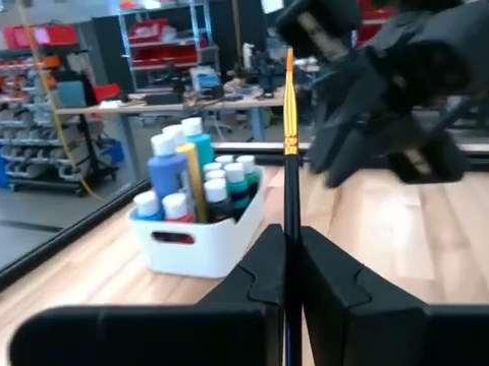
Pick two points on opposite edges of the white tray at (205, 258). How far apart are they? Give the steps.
Real size ~ 16.9 cm
Edges: (144, 251), (259, 224)
Apparent size = sqrt((259 - 144)**2 + (251 - 224)**2) = 118 px
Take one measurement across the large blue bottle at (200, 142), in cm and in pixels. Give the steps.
Real size ~ 7.4 cm
Edges: (190, 118), (209, 163)
Apparent size = sqrt((209 - 190)**2 + (163 - 118)**2) = 49 px
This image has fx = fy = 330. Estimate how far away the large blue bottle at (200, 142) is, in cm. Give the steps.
Depth = focal length * real size / apparent size = 330 * 7.4 / 49 = 49.8 cm
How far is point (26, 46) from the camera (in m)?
2.438
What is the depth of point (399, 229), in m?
0.481
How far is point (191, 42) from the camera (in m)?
4.351
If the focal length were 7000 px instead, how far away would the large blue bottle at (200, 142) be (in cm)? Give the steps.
Depth = focal length * real size / apparent size = 7000 * 7.4 / 49 = 1057.1 cm
